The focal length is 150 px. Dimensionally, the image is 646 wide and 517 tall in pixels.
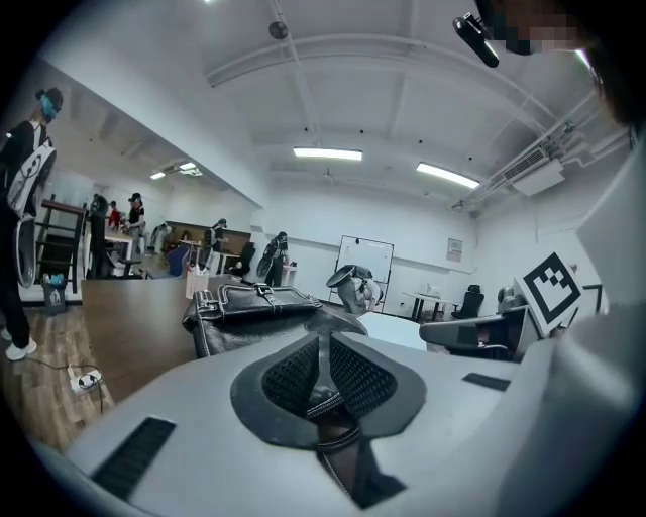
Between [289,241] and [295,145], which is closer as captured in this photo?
[295,145]

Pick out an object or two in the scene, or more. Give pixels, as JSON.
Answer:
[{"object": "stitched dark strap", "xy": [335, 435]}]

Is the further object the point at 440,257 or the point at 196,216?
the point at 196,216

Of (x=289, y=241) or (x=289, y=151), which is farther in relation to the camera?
(x=289, y=241)

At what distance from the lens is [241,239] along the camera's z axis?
3.976 metres

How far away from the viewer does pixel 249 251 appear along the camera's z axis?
3.704 m

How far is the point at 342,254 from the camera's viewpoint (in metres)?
3.539

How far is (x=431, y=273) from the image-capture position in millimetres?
3294

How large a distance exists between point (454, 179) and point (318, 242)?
313.1cm

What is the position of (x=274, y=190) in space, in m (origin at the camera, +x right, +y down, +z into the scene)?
(-1.381, -1.894, 3.947)

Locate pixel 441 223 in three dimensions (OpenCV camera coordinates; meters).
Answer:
(3.032, -0.885, 3.304)

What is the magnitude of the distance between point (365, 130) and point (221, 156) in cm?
262.5

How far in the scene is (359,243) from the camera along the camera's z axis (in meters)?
3.510

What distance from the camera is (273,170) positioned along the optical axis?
3569 mm

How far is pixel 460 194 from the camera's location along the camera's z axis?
9.125ft

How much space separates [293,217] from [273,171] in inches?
54.27

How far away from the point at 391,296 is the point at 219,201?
18.425ft

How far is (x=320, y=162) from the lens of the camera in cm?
319.8
